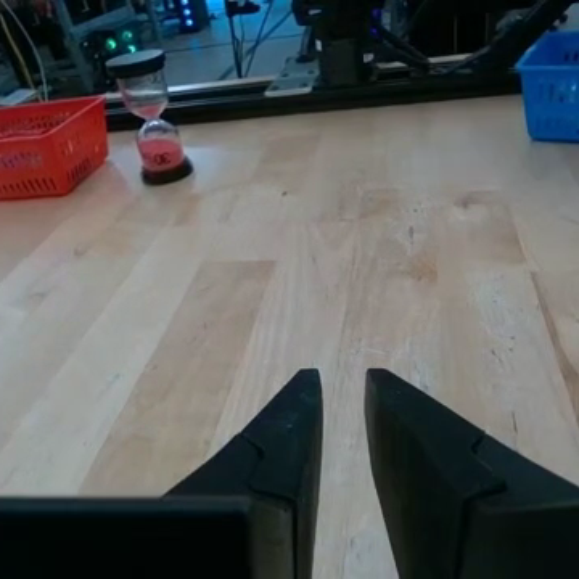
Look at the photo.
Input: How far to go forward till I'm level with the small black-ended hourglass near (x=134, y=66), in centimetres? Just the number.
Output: 33
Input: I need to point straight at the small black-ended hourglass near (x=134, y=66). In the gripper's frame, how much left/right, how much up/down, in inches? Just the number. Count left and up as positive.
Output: 5, 3
